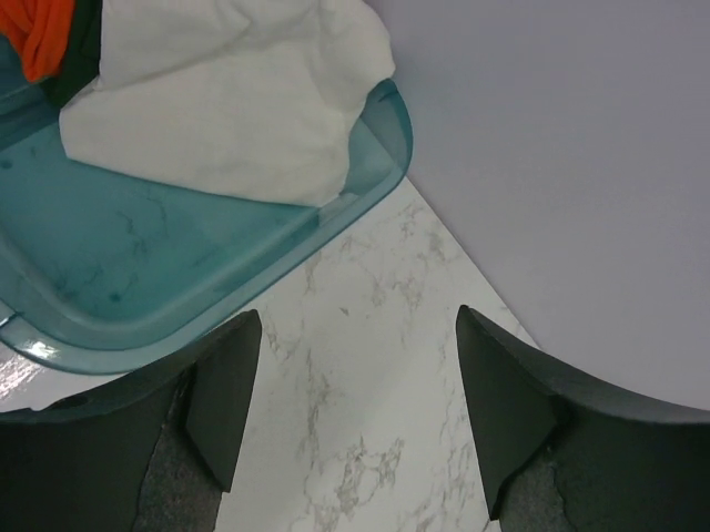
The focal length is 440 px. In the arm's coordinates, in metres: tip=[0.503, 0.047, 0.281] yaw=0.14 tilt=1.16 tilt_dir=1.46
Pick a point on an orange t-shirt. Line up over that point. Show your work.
Orange t-shirt: pixel (36, 27)
Where the gripper would land: (209, 347)
Error right in the picture ≈ -0.138 m
Error up in the picture ≈ 0.198 m
Picture right, in the arm's axes = (cos(yaw), sin(yaw)) = (cos(0.14), sin(0.14)) = (0.990, 0.140)
Picture up, in the arm's axes = (-sin(yaw), cos(yaw)) = (-0.140, 0.990)
Move = error right · picture right + error up · picture up = -0.138 · (0.990, 0.140) + 0.198 · (-0.140, 0.990) = (-0.164, 0.177) m
Target = tip + move = (0.503, 0.047) + (-0.164, 0.177) = (0.339, 0.224) m
Length of the move = √((-0.164)² + 0.177²) = 0.241 m
Lined up to begin with (within 0.02 m)? 0.241 ≥ 0.02, so no
